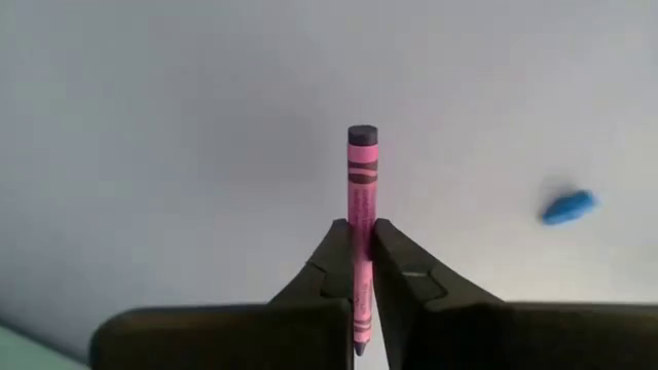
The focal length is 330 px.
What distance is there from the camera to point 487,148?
0.152 metres

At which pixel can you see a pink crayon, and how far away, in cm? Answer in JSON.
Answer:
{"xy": [361, 195], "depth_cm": 9.5}

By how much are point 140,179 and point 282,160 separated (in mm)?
49

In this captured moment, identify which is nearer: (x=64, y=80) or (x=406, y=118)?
(x=64, y=80)

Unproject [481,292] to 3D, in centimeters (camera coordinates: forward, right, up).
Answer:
(6.4, 2.9, -2.1)

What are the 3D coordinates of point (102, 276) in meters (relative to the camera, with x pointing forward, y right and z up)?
(0.123, -0.084, -0.035)

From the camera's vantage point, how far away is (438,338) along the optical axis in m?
0.054

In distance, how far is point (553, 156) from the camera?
0.166m

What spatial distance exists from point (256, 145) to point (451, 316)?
89 mm

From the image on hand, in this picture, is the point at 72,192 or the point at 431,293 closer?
the point at 431,293

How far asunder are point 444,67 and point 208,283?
0.419 ft

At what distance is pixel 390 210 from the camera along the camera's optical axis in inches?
5.90

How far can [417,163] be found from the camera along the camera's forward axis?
0.144 metres

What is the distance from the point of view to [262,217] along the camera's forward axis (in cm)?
13.3

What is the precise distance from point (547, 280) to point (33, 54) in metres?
0.265

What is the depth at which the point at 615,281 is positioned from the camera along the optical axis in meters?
0.232

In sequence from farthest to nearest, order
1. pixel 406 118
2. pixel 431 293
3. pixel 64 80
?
pixel 406 118, pixel 64 80, pixel 431 293

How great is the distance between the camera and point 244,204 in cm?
12.8
